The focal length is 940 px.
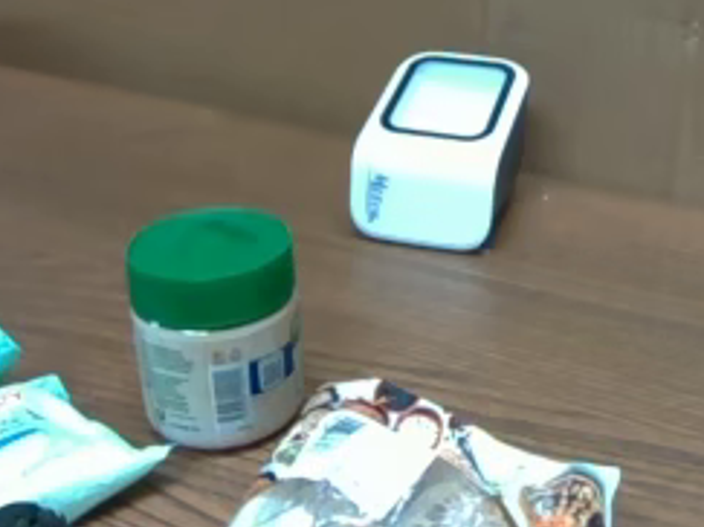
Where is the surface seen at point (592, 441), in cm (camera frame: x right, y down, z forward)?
(10.5, 7.8, 40.2)

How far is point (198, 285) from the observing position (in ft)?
1.223

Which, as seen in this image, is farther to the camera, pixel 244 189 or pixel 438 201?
pixel 244 189

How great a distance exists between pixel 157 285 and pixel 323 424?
0.269 ft

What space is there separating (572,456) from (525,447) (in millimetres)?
20

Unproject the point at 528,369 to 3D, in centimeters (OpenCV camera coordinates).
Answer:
(8.6, 5.1, 45.2)

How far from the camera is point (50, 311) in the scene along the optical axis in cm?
52.5

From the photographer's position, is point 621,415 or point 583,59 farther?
point 583,59

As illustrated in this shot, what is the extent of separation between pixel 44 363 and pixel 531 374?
23.1 centimetres

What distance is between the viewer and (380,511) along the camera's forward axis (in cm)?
33.1

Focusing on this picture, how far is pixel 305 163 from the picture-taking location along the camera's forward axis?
699 millimetres

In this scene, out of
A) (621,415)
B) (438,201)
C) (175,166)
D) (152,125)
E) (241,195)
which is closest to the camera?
(621,415)

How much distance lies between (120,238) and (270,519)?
30.5 cm

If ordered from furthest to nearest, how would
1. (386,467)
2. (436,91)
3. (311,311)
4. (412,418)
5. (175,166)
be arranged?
(175,166), (436,91), (311,311), (412,418), (386,467)

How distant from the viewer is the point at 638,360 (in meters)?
0.454

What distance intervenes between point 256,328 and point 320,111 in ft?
1.357

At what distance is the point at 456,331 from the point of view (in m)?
0.489

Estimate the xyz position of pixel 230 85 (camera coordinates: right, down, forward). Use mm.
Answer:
(-99, -151, 818)

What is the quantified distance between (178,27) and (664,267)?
0.483 metres

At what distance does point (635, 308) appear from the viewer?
49.7cm

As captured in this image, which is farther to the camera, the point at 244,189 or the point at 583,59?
the point at 244,189

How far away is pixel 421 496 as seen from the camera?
334 mm

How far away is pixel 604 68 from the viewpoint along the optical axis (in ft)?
2.016
